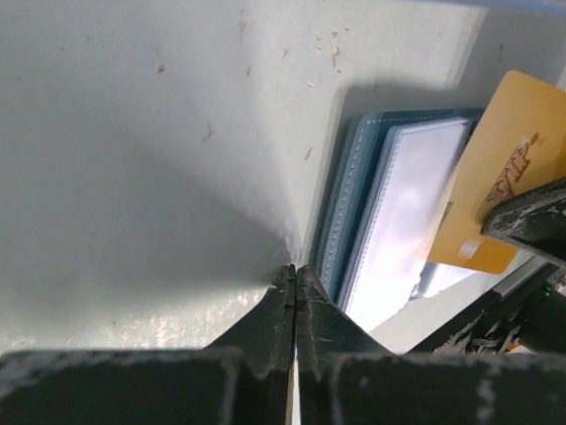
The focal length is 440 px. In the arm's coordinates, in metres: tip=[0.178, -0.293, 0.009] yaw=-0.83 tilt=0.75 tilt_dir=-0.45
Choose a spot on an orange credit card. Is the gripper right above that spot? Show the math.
Orange credit card: pixel (540, 124)
Where the gripper would land: (288, 270)
Offset right in the picture ≈ 0.108 m
Offset up in the picture ≈ 0.032 m
Picture right, in the arm's axes = (cos(yaw), sin(yaw)) = (cos(-0.83), sin(-0.83)) = (0.675, -0.738)
Picture up, in the arm's axes = (-sin(yaw), cos(yaw)) = (0.738, 0.675)
Move = offset right × picture right + offset up × picture up = 0.108 × (0.675, -0.738) + 0.032 × (0.738, 0.675) = (0.097, -0.058) m
New position = tip + move = (0.178, -0.293) + (0.097, -0.058) = (0.275, -0.351) m
Distance to move = √(0.097² + (-0.058)²) = 0.113 m
Lined up (within 0.02 m)? 0.113 ≥ 0.02, so no
